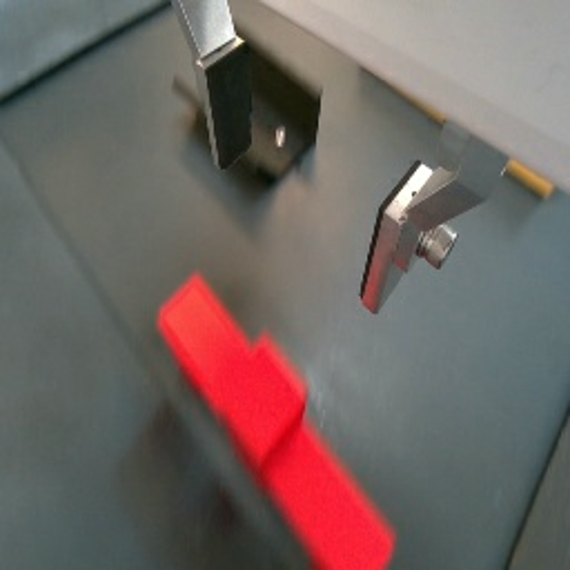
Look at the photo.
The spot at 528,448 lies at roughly 25.1 cm from the camera.
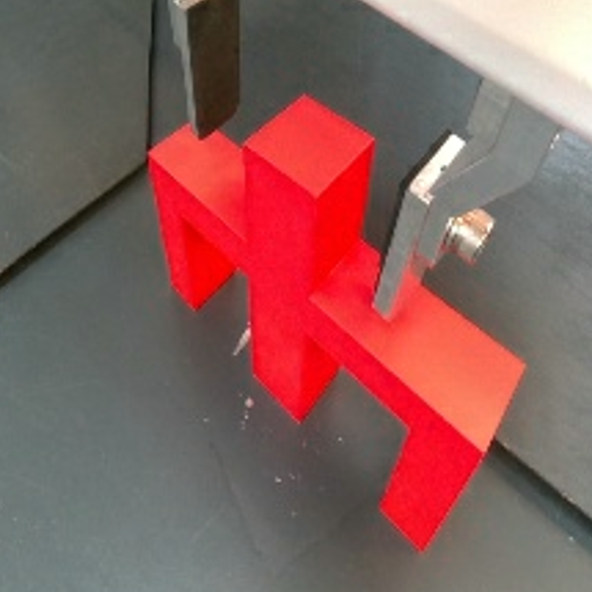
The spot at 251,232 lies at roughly 15.6 cm from the camera.
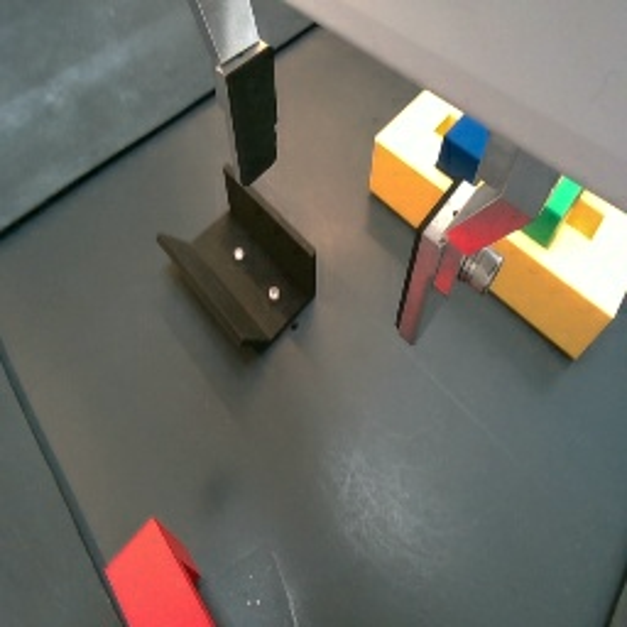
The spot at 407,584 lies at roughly 26.1 cm from the camera.
